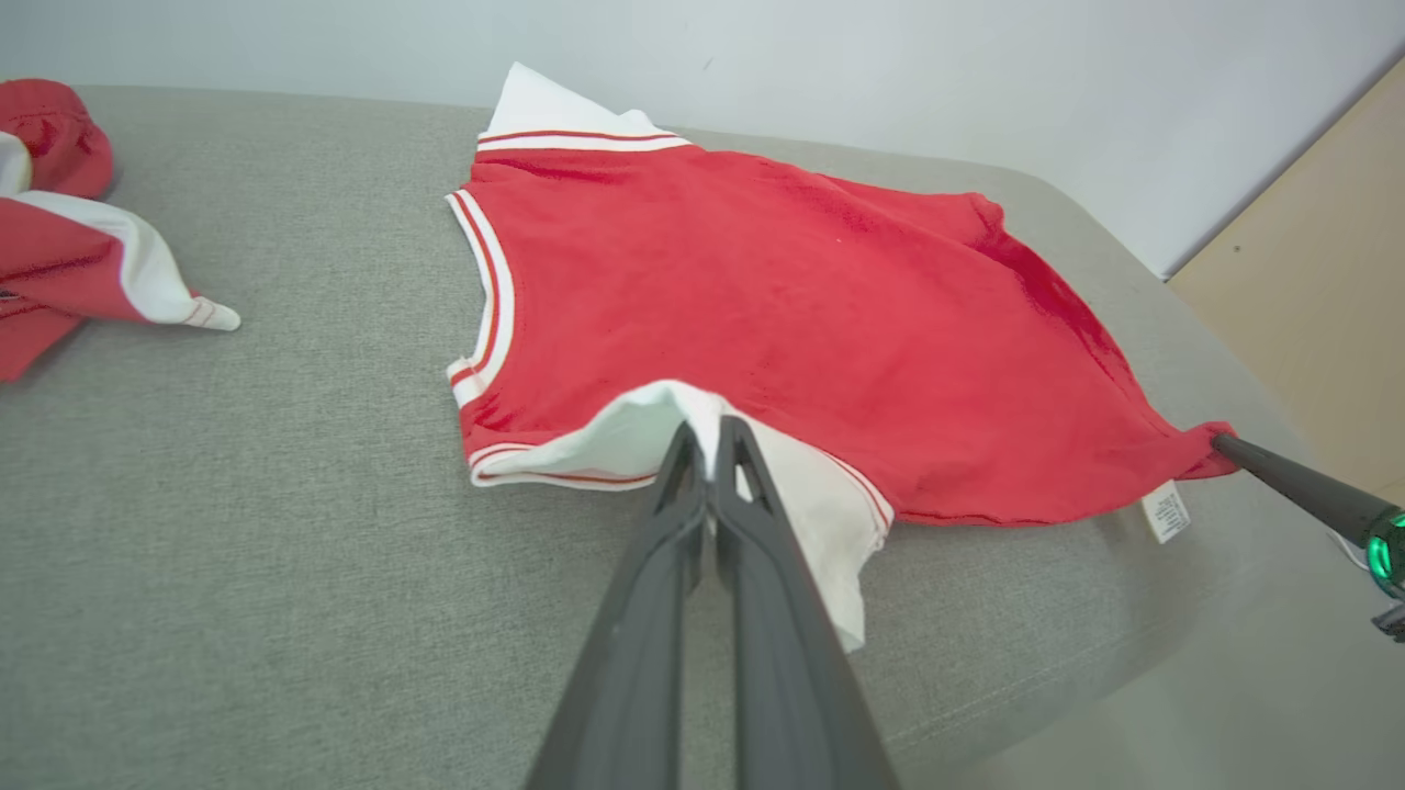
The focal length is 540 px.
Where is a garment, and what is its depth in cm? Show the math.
Pixel: (719, 283)
Edge pixels: (459, 222), (1113, 508)
Span in the image = √((1113 − 459)² + (508 − 222)²) = 714 px
Real span ≈ 39.7 cm
Distance from the camera = focal length × real span / span in the image = 540 × 39.7 / 714 = 30.0 cm
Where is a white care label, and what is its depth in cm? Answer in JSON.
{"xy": [1168, 517], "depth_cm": 32.6}
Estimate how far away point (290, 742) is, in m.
0.159
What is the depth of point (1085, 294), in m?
0.506
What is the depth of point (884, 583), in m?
0.249
